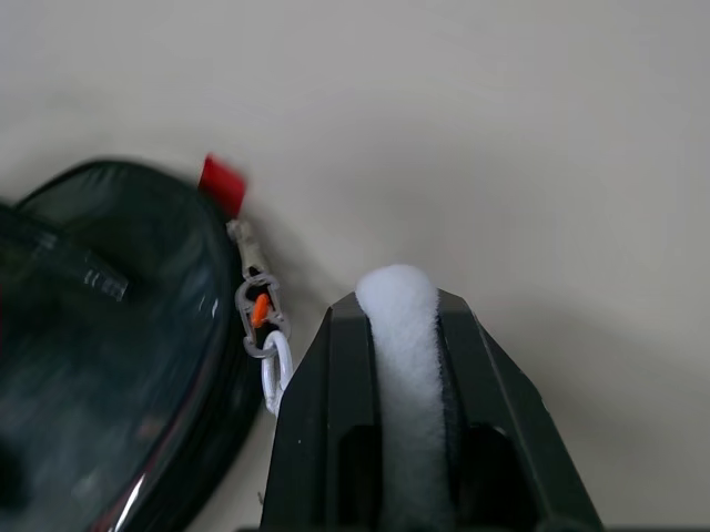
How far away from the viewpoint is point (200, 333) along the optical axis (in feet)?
0.484

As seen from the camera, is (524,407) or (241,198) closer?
(524,407)

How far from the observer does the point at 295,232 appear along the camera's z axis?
6.84 inches

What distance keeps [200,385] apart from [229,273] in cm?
3.8

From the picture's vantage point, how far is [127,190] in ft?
0.628

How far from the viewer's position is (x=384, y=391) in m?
0.068

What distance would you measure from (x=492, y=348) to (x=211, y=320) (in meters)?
0.104

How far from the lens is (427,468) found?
6.3 cm

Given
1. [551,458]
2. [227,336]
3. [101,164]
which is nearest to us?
[551,458]

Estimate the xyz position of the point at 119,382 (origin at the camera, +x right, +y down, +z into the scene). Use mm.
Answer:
(-81, 41, 153)

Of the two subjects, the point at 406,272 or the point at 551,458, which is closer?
the point at 551,458

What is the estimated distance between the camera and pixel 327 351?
0.237 ft

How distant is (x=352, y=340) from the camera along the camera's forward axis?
0.071m

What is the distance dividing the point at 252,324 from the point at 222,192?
0.256ft

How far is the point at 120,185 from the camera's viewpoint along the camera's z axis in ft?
0.636

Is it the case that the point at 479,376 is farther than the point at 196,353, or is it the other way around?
the point at 196,353

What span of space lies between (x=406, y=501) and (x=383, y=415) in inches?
0.48

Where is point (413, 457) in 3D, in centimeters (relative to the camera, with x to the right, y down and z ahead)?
(0.9, 2.8, 6.3)

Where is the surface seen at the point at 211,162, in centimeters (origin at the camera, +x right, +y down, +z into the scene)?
(-6.4, -4.8, 20.2)

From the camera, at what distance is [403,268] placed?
3.38 inches

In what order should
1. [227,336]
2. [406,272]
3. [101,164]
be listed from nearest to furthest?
[406,272]
[227,336]
[101,164]
